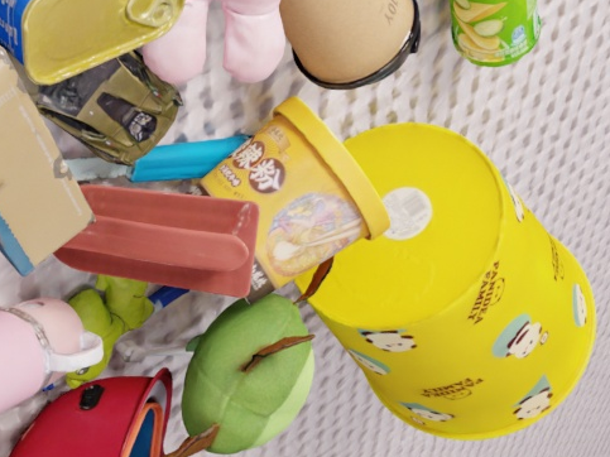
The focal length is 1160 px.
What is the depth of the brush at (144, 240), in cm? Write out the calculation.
Edges: (54, 252), (252, 279)
Actual size across the view ≈ 13.1 cm
Size in pixels = √((252 - 54)² + (279 - 252)²) = 200 px
Distance = focal length · actual size / size in pixels = 1160 · 13.1 / 200 = 76.0 cm
